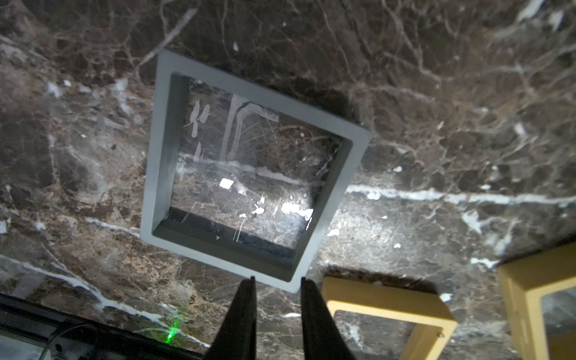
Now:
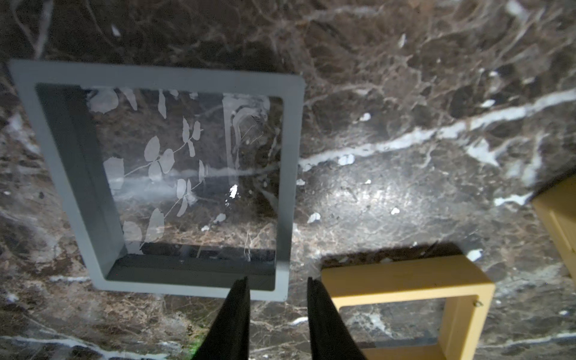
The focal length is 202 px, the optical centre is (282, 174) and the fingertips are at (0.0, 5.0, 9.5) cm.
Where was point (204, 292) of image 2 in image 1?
[232, 268]
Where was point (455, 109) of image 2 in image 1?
[462, 184]
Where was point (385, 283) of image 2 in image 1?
[375, 300]
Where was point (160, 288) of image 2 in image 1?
[196, 254]
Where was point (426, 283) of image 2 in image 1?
[406, 308]
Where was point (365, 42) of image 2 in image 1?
[414, 117]
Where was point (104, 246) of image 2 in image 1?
[160, 206]
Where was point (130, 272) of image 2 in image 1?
[171, 234]
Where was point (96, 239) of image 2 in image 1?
[158, 200]
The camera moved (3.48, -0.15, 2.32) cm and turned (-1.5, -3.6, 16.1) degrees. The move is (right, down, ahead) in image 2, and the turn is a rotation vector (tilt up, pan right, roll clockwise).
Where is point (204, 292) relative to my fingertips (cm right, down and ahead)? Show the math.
In image 1: (232, 268)
Lens distortion: small
Corrected for the turn = (232, 268) rotated by (1.5, 3.6, -16.1) degrees = (272, 269)
Parallax in x = 272 - 204 = 68 px
Pixels from centre = 272 - 282 = -10 px
Depth = (focal length * move right - pixels from centre * move ahead) / parallax = (202 * 3.48 - (-10) * 2.32) / 68 = (702.96 - (-23.2)) / 68 = 726.16 / 68 = 10.7 cm
Right of the camera ≈ -4.1 cm
Down from the camera ≈ 5.8 cm
From the fingertips = (right, down, depth) - fingertips = (-4.1, 5.8, 10.7) - (0.0, 5.0, 9.5) = (-4.1, 0.8, 1.2) cm
Is that point where the fingertips would close? maybe
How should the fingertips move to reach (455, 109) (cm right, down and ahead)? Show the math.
In image 1: (462, 184)
Lens distortion: small
Corrected for the turn = (462, 184) rotated by (1.5, 3.6, -16.1) degrees = (481, 124)
Parallax in x = 481 - 455 = 26 px
Pixels from centre = 481 - 282 = 199 px
Depth = (focal length * move right - pixels from centre * move ahead) / parallax = (202 * 3.48 - 199 * 2.32) / 26 = (702.96 - 461.68) / 26 = 241.28 / 26 = 9.3 cm
Right of the camera ≈ 8.0 cm
Down from the camera ≈ -2.8 cm
From the fingertips = (right, down, depth) - fingertips = (8.0, -2.8, 9.3) - (0.0, 5.0, 9.5) = (8.0, -7.8, -0.2) cm
Is that point where the fingertips would close? no
